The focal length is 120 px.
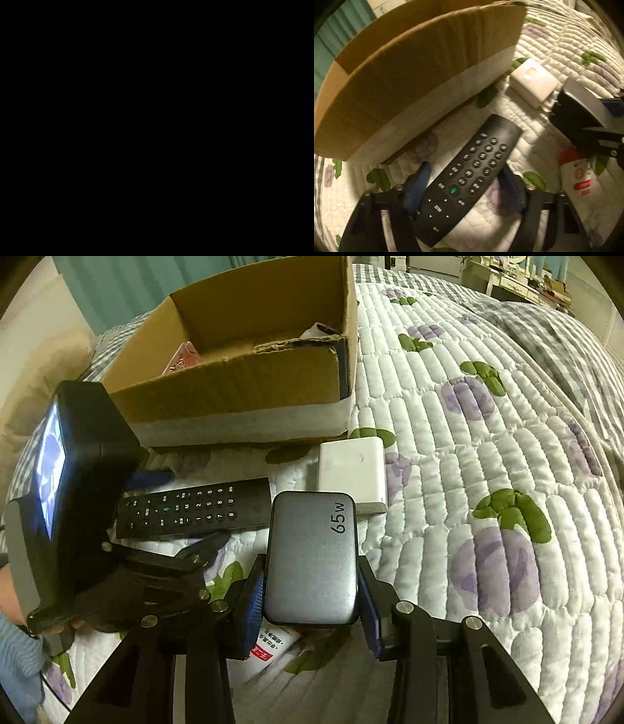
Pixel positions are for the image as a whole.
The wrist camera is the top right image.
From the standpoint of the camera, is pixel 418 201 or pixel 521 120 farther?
pixel 521 120

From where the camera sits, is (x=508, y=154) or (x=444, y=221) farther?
(x=508, y=154)

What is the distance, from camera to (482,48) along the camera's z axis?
7.1 centimetres

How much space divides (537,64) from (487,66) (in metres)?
0.080

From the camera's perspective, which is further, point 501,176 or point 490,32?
point 501,176

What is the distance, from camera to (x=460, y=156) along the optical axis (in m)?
0.107

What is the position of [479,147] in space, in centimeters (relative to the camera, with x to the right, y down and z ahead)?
(1.4, 1.4, 11.0)

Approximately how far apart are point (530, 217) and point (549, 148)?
8.8 cm

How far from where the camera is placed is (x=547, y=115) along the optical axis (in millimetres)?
119

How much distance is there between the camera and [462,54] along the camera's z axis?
0.067 meters

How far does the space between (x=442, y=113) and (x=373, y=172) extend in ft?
0.401

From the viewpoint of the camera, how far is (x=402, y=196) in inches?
2.73

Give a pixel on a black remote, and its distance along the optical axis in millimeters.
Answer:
(469, 182), 94 millimeters

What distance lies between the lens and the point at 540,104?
11.4 centimetres

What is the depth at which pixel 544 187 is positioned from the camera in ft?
0.308

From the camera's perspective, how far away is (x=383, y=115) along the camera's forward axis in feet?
0.214

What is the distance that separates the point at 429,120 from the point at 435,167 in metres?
0.049

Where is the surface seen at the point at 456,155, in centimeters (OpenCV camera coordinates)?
(-0.8, 2.3, 12.2)
